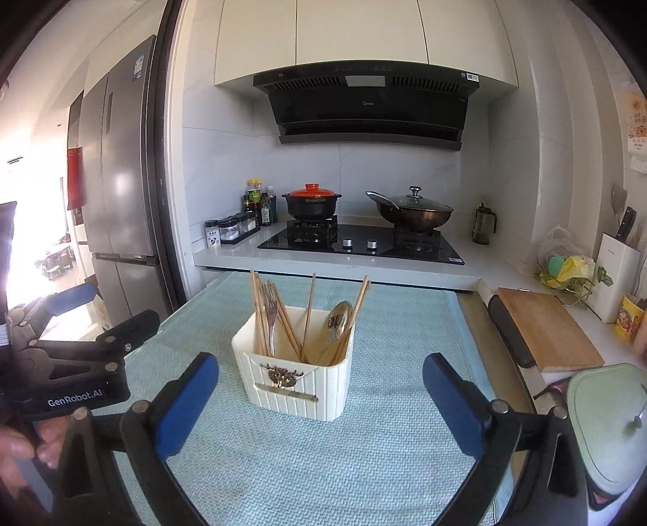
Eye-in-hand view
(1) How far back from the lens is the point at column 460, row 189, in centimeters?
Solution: Around 105.0 centimeters.
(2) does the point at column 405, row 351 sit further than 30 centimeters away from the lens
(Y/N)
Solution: Y.
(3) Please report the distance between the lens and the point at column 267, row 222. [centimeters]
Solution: Around 125.4 centimeters.
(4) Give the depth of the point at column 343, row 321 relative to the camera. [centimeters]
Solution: Around 37.0 centimeters.
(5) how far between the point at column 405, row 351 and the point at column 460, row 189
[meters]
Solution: Around 0.988 meters.
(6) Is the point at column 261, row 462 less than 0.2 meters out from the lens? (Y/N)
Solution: N.
